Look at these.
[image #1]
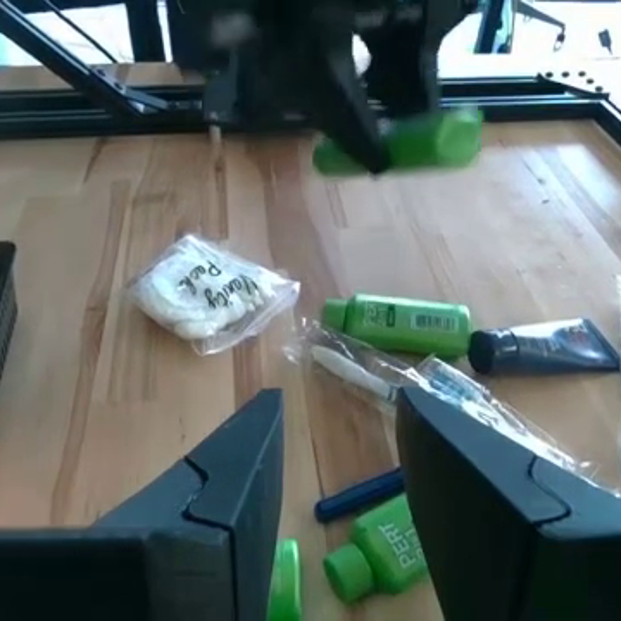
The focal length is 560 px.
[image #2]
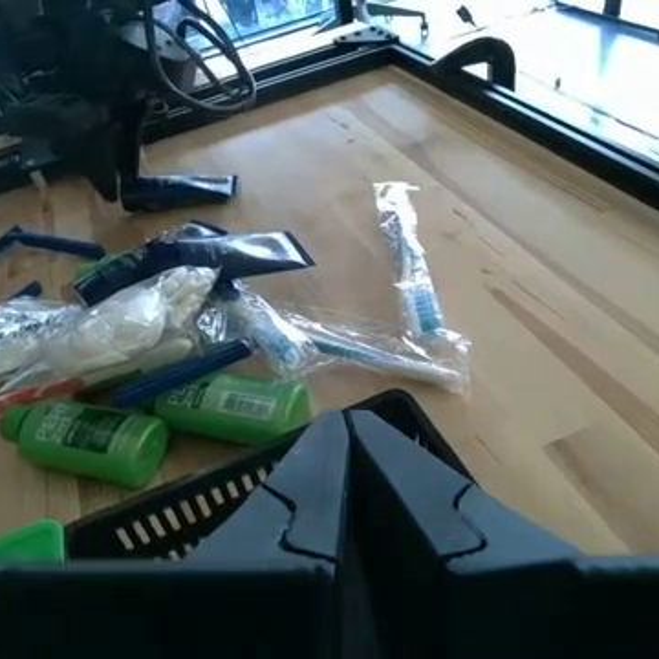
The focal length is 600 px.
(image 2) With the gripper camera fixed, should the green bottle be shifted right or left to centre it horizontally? right
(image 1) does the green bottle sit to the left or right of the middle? right
